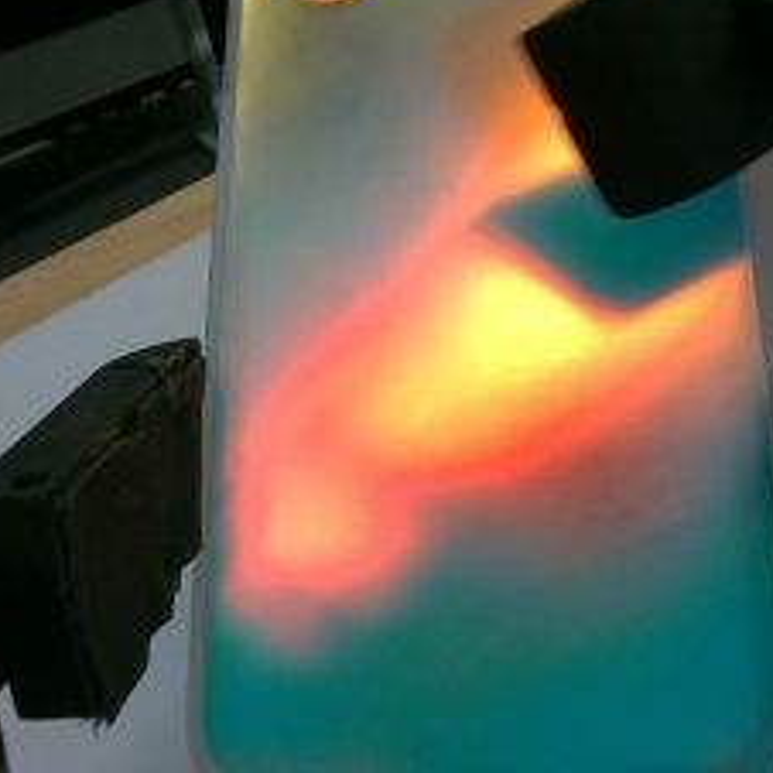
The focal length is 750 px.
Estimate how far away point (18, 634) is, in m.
0.07
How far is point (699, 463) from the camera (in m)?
0.09
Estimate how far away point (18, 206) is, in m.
1.81
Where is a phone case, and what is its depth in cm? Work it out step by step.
Pixel: (497, 590)
Endpoints: (213, 362), (761, 362)
Size in pixels = 761 − 213 = 548 px
Physical size ≈ 6.6 cm
Distance from the camera = focal length × physical size / size in pixels = 750 × 6.6 / 548 = 9.0 cm
